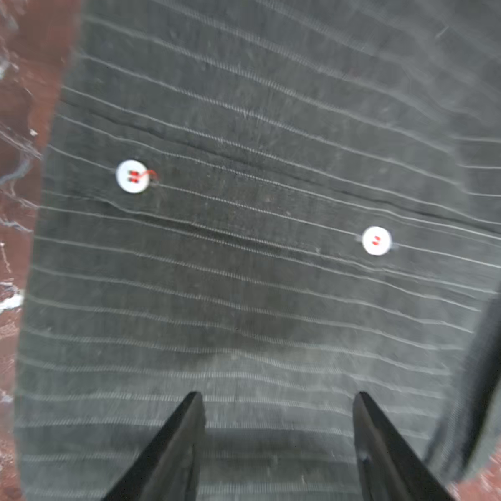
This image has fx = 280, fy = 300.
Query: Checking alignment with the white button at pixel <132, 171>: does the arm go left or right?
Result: Left.
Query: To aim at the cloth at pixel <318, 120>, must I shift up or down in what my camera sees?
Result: Up.
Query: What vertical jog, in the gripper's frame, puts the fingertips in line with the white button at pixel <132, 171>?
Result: Up 6.4 cm.
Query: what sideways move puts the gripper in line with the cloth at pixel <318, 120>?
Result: Right 1.8 cm.
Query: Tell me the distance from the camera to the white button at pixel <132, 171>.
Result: 11.1 cm.
